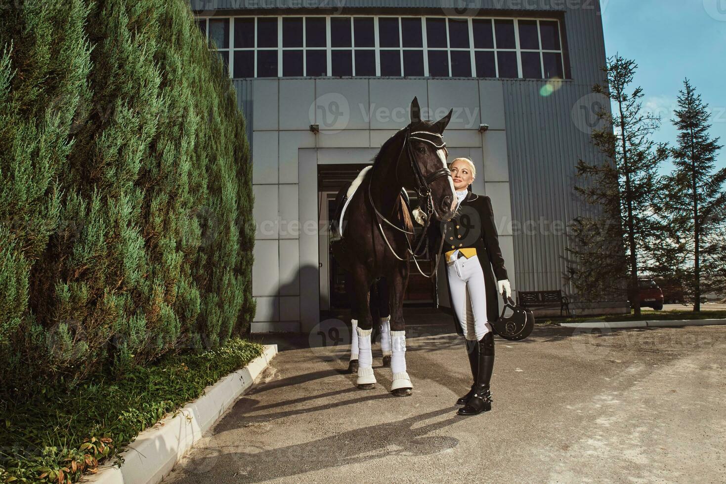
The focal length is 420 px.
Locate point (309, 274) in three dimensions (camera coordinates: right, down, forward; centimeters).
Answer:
(-150, 91, 1177)

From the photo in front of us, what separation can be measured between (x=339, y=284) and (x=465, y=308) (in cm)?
1609

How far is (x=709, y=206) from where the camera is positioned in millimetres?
14484

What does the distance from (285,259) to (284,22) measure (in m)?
7.92

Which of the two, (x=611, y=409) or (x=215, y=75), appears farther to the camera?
(x=215, y=75)

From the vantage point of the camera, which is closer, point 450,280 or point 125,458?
point 125,458

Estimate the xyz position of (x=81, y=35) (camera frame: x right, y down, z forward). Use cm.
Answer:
(-196, -144, 292)

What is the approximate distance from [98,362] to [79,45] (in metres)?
2.38

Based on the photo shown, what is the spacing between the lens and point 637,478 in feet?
8.04

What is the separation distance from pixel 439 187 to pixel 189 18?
12.9 ft

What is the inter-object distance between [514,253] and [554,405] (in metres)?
9.91

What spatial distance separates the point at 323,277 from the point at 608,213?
10.6 meters

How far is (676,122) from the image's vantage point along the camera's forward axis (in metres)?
15.6

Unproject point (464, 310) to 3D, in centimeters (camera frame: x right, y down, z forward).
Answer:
(93, 63, 385)

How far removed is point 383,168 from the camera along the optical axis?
4.62 m

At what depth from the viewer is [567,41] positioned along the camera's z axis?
46.8 feet

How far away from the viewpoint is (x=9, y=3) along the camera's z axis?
2520 mm

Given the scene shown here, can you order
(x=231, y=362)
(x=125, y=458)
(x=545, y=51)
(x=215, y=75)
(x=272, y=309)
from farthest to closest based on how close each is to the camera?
(x=545, y=51) → (x=272, y=309) → (x=215, y=75) → (x=231, y=362) → (x=125, y=458)

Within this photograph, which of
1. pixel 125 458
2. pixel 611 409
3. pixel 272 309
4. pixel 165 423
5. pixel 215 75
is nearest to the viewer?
pixel 125 458

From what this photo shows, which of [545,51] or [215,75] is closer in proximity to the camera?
[215,75]

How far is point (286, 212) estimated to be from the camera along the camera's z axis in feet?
39.6

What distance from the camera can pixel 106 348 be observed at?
3471mm

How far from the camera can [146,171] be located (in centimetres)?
392
